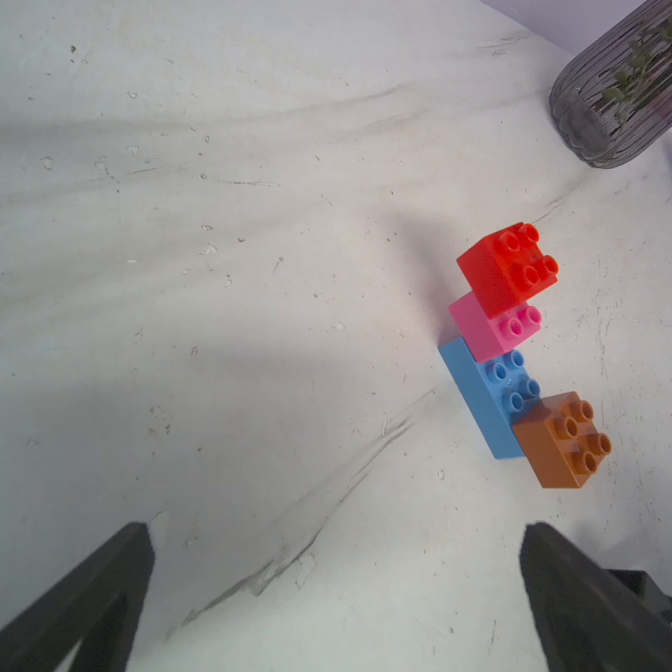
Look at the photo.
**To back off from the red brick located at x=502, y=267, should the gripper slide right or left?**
Left

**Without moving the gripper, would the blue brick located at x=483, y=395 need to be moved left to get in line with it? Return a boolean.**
True

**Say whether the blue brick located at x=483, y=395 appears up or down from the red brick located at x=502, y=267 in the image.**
Down

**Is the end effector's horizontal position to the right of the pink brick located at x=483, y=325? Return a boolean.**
False

